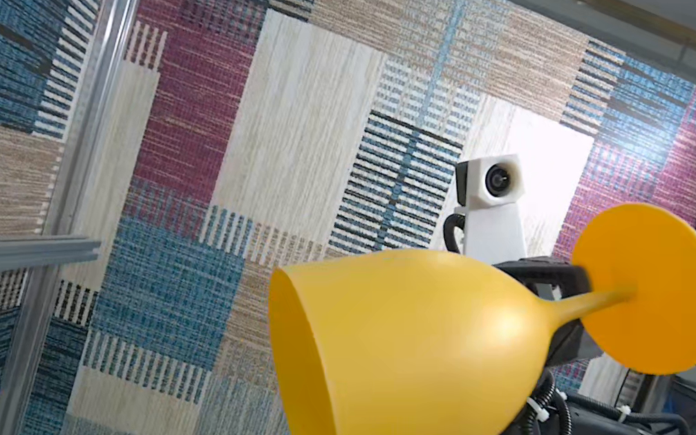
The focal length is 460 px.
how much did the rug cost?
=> Can't tell from the photo
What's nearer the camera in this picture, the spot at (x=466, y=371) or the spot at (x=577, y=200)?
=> In this photo, of the spot at (x=466, y=371) and the spot at (x=577, y=200), the one closer to the camera is the spot at (x=466, y=371).
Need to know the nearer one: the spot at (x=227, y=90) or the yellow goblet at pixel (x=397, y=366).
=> In the depth comparison of the spot at (x=227, y=90) and the yellow goblet at pixel (x=397, y=366), the closer one is the yellow goblet at pixel (x=397, y=366).
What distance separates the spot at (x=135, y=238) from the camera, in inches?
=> The spot at (x=135, y=238) has a depth from the camera of 30.1 inches.
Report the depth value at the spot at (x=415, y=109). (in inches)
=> The distance between the lens and the spot at (x=415, y=109) is 30.3 inches.
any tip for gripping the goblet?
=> Hold the stem gently
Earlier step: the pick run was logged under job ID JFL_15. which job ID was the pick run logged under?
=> The pick run was logged under job ID JFL_15.
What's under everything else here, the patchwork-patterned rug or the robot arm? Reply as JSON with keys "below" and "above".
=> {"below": "patchwork-patterned rug", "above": "robot arm"}
